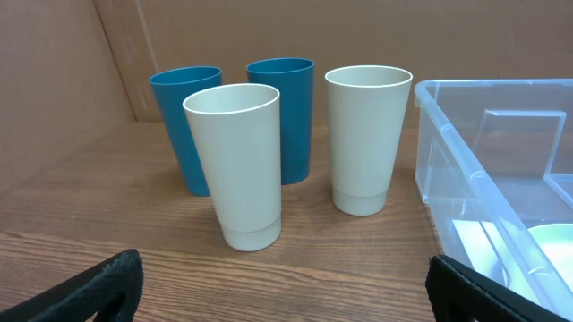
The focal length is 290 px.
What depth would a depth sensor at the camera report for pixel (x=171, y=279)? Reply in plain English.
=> The camera is separated from pixel (x=171, y=279) by 300 mm.
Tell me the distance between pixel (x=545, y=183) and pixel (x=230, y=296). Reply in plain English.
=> A straight line from pixel (x=545, y=183) to pixel (x=230, y=296) would be 427 mm long.
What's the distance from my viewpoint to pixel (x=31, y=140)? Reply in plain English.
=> From the viewpoint of this photo, pixel (x=31, y=140) is 511 mm away.
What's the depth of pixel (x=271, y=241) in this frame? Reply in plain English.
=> The depth of pixel (x=271, y=241) is 331 mm.
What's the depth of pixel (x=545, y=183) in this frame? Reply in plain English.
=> The estimated depth of pixel (x=545, y=183) from the camera is 386 mm.
